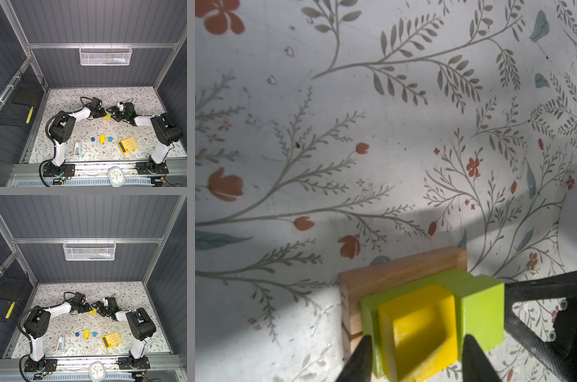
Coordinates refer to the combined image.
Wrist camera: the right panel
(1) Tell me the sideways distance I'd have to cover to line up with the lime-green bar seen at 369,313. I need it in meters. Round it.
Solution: left: 0.02
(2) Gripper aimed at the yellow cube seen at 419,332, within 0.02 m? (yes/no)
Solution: yes
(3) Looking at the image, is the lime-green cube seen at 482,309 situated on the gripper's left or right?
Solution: right
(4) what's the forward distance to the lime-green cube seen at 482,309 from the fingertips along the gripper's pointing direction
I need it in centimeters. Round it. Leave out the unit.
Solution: 2
